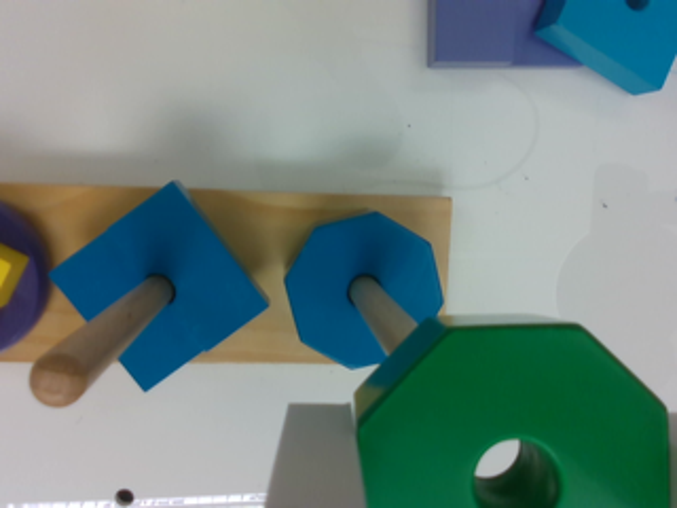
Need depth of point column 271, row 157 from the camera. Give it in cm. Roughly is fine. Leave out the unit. 33
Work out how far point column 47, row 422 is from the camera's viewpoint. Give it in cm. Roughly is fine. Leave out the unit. 34
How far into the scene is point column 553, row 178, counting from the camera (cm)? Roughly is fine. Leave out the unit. 35
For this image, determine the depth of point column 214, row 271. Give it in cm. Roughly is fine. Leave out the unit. 28
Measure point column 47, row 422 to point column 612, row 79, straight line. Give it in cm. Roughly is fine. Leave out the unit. 34
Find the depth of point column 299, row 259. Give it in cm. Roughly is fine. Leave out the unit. 29
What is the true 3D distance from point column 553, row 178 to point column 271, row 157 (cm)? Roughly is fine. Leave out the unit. 15
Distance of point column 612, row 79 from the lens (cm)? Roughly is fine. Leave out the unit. 33
